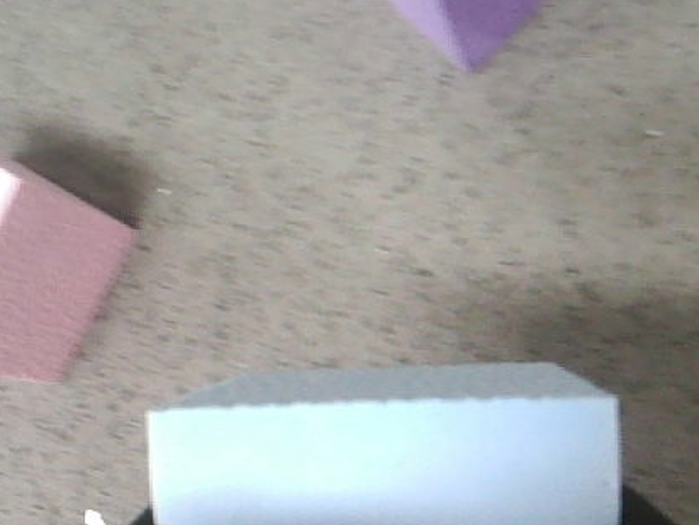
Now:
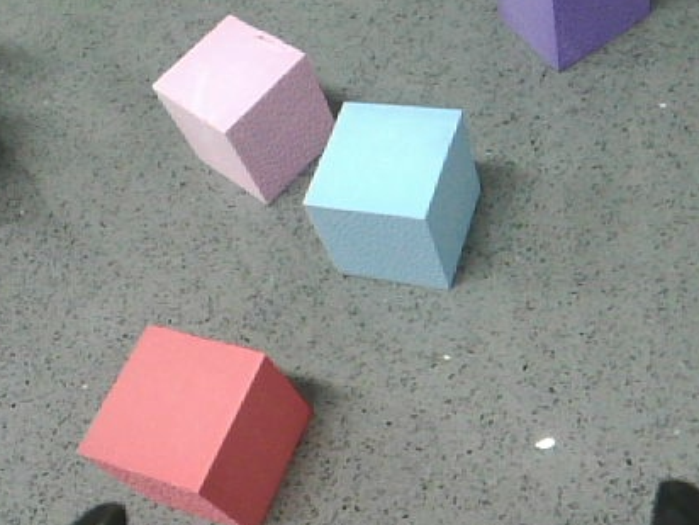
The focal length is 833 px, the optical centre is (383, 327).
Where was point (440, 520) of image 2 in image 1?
out of view
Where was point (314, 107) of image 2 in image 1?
[71, 232]
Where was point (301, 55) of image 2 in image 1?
[8, 184]
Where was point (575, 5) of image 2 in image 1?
out of view
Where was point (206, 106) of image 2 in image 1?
out of view
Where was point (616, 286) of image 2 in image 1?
hidden
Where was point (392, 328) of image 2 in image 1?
out of view
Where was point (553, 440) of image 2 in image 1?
out of view
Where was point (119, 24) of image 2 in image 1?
out of view
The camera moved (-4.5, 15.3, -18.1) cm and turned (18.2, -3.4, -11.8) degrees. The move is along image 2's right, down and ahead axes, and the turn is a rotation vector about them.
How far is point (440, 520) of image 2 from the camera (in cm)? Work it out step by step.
Match in image 1: out of view, so can't triangulate
Depth: about 35.0 cm
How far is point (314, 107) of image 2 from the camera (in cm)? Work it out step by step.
Match in image 1: (71, 232)
Lens distortion: small
With the camera's turn undone = (71, 232) rotated by (-18.2, 3.4, 11.8) degrees = (124, 440)
Parallax in y = 440 - 107 = 333 px
Pixels from centre = 440 - 327 = 113 px
Depth = (focal length * move down - pixels from centre * move ahead) / parallax = (833 * 15.3 - 113 * (-18.1)) / 333 = (12744.9 - (-2045.3)) / 333 = 14790.2 / 333 = 44.4 cm
